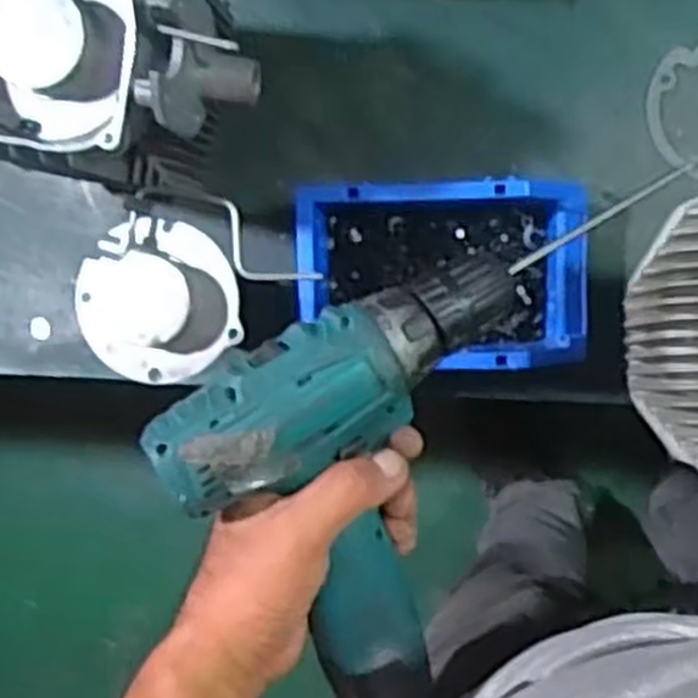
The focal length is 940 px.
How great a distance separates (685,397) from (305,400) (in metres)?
0.176

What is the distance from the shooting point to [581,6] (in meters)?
0.619

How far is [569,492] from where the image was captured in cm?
118.6

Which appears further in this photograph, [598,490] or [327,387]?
[598,490]

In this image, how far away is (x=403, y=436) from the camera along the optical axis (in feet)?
1.506

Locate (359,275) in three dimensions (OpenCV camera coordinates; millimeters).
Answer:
(8, -48, 622)

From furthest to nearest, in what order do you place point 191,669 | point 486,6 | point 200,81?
point 486,6 > point 200,81 > point 191,669

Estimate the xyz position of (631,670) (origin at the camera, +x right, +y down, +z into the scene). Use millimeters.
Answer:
(102, 116, 335)

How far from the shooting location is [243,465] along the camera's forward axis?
16.15 inches

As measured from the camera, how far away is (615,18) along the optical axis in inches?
24.26

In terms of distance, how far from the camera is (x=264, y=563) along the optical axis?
1.381 ft

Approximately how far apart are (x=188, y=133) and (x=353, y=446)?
0.610 ft

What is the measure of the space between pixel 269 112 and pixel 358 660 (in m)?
0.373

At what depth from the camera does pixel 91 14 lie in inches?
19.09

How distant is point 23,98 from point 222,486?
23.2 cm

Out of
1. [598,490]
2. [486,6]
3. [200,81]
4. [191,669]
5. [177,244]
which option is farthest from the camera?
[598,490]

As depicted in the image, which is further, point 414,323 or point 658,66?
point 658,66

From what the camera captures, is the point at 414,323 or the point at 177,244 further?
the point at 177,244

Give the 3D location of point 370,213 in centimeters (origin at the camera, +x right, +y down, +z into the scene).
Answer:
(1.5, -8.8, 61.4)

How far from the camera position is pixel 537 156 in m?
0.621

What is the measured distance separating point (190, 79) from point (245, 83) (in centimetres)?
2.9

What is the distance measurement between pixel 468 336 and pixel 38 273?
379 millimetres

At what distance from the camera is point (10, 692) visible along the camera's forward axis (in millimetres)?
1613
